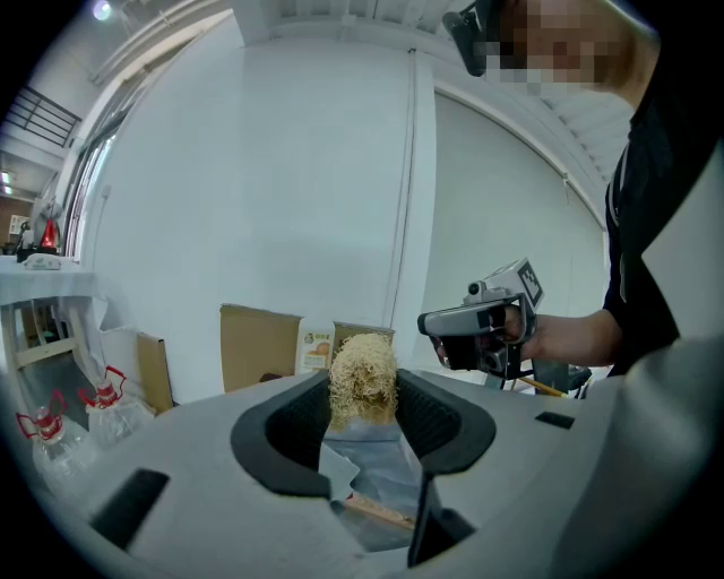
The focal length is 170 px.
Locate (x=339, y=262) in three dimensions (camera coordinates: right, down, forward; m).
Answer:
(-0.073, -0.082, 0.574)

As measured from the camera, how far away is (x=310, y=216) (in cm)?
55.6

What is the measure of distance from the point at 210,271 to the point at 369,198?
0.648 meters

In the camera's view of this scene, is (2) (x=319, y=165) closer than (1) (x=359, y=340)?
No

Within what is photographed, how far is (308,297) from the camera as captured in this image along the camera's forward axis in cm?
56.3

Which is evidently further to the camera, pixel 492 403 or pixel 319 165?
pixel 319 165

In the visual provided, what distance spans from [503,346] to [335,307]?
1.587 ft

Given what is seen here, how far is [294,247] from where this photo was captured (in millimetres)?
552

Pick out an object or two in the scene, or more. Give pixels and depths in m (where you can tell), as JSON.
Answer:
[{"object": "scrubber", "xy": [362, 379], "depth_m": 0.099}, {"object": "pan", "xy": [376, 472]}]

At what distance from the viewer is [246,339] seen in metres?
0.522

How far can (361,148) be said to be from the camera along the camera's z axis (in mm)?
566

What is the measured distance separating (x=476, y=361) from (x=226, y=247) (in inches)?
30.17

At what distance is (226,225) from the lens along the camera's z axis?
0.515 metres

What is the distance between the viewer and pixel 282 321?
0.534 metres

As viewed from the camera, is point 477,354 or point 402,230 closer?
point 477,354

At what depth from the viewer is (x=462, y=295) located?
87.3 centimetres

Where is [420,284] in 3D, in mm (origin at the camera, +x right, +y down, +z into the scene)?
(209, -9, 587)

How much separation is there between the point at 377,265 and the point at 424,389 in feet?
1.736
